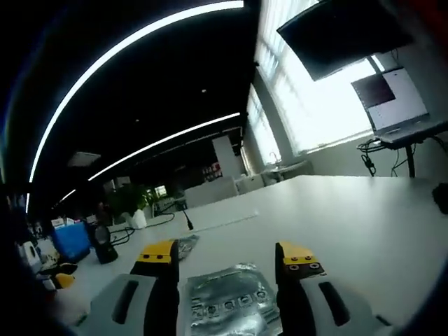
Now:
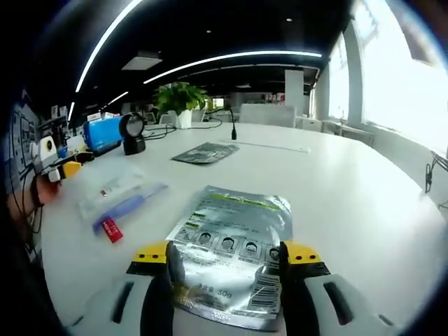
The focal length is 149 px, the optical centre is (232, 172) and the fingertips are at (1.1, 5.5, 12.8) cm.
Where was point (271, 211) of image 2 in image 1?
[243, 274]
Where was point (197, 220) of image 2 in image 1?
[197, 302]
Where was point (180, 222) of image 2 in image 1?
[187, 309]
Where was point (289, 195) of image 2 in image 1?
[252, 257]
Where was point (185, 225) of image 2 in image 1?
[192, 309]
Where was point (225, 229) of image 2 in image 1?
[221, 298]
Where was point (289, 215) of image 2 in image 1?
[256, 270]
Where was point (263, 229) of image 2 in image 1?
[245, 287]
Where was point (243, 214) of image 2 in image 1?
[227, 284]
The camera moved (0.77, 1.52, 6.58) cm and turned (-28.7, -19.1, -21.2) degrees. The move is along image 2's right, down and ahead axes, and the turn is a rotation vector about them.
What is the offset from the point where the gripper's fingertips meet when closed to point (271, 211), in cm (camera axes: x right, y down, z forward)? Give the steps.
In image 1: (243, 274)
Lens distortion: too large to triangulate
Estimated depth ≈ 16.2 cm
Right of the camera ≈ 4.5 cm
Down from the camera ≈ 4.5 cm
From the fingertips = (right, down, depth) - fingertips = (4.5, 4.5, 16.2) - (1.1, 5.5, 12.8) = (3.4, -1.0, 3.4) cm
Between the fingers? no
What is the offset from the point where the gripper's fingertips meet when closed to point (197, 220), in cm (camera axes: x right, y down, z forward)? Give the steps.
In image 1: (197, 302)
Lens distortion: too large to triangulate
Estimated depth ≈ 14.9 cm
Right of the camera ≈ -3.8 cm
Down from the camera ≈ 5.0 cm
From the fingertips = (right, down, depth) - fingertips = (-3.8, 5.0, 14.9) - (1.1, 5.5, 12.8) = (-4.9, -0.5, 2.1) cm
Between the fingers? no
